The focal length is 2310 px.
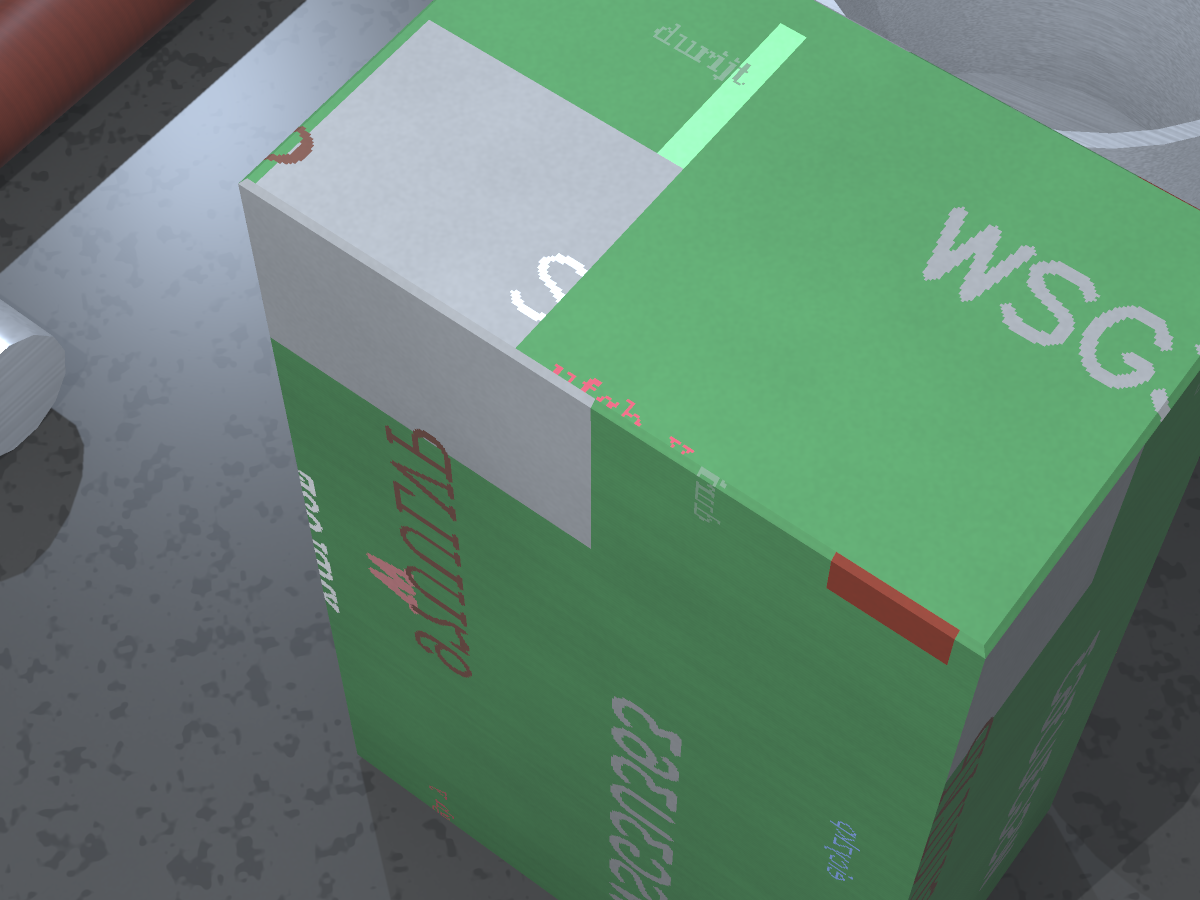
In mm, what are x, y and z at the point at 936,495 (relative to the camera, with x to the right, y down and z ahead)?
(35, 5, 239)

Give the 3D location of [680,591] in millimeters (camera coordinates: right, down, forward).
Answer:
(9, 16, 264)

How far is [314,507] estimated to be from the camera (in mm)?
321

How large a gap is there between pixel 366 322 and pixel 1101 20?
0.232m

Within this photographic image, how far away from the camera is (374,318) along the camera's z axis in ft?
0.866

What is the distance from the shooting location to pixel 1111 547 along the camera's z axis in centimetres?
26.7

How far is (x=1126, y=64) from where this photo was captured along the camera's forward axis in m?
0.454

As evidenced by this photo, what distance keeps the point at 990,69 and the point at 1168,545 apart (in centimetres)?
11.1

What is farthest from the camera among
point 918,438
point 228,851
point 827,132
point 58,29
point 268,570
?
point 58,29

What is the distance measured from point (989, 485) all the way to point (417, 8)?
0.901ft

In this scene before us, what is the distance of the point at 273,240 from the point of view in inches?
10.48

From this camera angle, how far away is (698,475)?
0.791ft

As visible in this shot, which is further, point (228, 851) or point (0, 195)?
point (0, 195)

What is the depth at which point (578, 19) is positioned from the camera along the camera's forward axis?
27.3 centimetres

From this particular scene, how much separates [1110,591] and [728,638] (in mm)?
56

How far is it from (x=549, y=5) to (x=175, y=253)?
0.631 feet

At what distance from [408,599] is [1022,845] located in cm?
12.2

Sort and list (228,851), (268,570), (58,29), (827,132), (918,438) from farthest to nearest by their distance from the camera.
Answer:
(58,29)
(268,570)
(228,851)
(827,132)
(918,438)

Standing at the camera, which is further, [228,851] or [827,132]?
[228,851]

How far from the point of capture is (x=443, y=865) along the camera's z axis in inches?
15.11

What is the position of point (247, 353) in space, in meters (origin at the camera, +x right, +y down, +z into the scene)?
(-0.067, -0.018, 0.438)

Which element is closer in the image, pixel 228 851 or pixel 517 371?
pixel 517 371

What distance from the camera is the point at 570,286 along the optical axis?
253 mm
